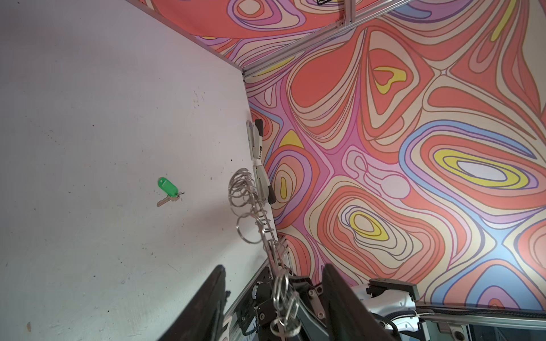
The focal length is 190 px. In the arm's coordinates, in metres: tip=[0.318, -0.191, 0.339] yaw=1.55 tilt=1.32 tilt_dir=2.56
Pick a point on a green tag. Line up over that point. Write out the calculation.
Green tag: pixel (167, 185)
Spot straight below the gripper: (19, 278)
Offset right in the image ≈ 0.142 m
Offset up in the image ≈ 0.163 m
Image right, in the arm's axes = (cos(yaw), sin(yaw)) = (cos(1.55), sin(1.55)) = (0.021, 1.000)
Image up, in the arm's axes = (-sin(yaw), cos(yaw)) = (-1.000, 0.021)
Move = offset right * image right + offset up * image up = 0.142 * (0.021, 1.000) + 0.163 * (-1.000, 0.021) = (-0.160, 0.145) m
Goal = tip + move = (0.318, -0.191) + (-0.160, 0.145) = (0.158, -0.046) m
Distance to move = sqrt((-0.160)^2 + 0.145^2) = 0.216 m
Lined up to begin with (within 0.02 m)? 0.216 >= 0.02, so no
